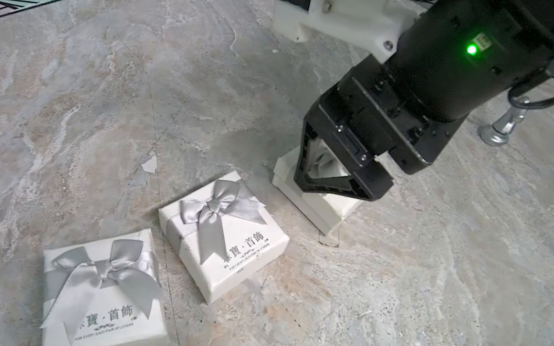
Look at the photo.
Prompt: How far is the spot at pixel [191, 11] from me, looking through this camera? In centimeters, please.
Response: The spot at pixel [191, 11] is at a depth of 48.6 cm.

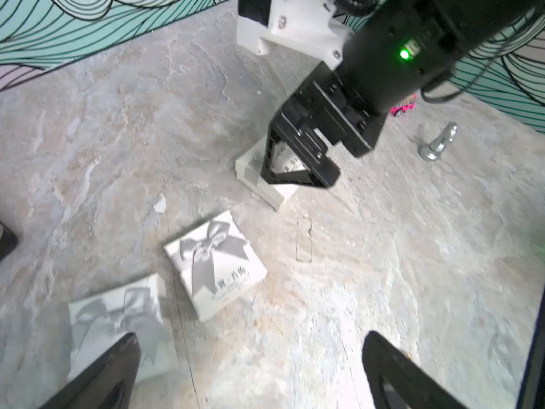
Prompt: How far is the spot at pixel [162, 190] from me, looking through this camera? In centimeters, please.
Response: The spot at pixel [162, 190] is at a depth of 28.1 cm.

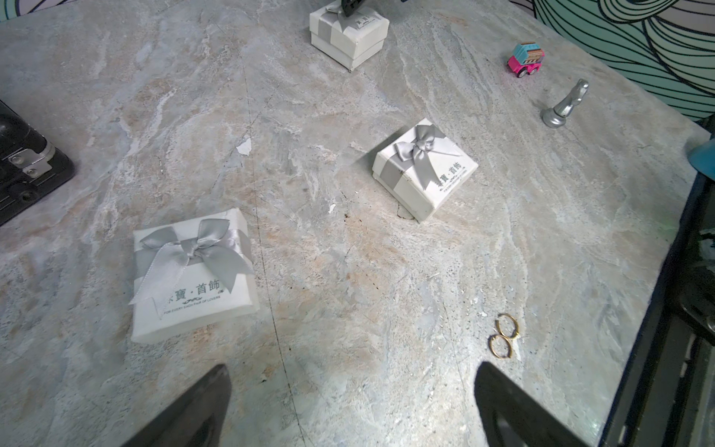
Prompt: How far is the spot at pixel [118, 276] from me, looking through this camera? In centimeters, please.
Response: The spot at pixel [118, 276] is at a depth of 20.3 cm.

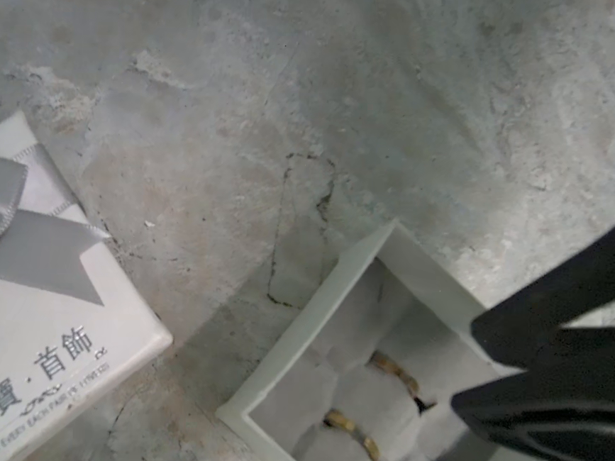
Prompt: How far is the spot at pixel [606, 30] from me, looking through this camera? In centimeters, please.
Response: The spot at pixel [606, 30] is at a depth of 25.9 cm.

